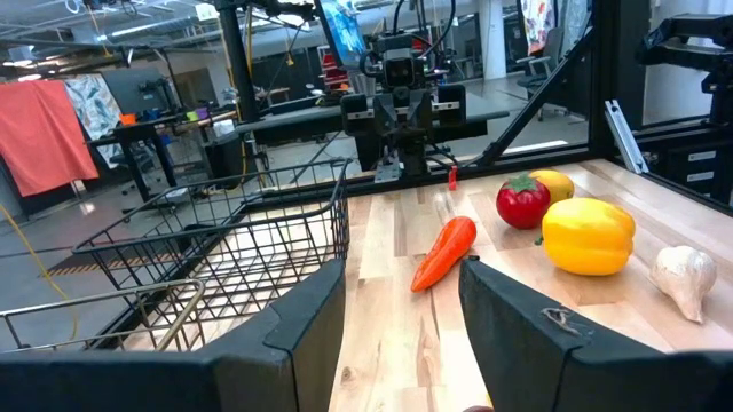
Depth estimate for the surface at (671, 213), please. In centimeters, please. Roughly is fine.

47

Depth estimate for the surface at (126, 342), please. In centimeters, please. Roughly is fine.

43

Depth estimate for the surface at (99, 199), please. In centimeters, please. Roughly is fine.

490

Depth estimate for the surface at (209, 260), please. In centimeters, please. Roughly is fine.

59

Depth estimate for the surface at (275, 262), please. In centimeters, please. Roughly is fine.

55

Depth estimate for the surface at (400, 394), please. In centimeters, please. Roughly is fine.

29

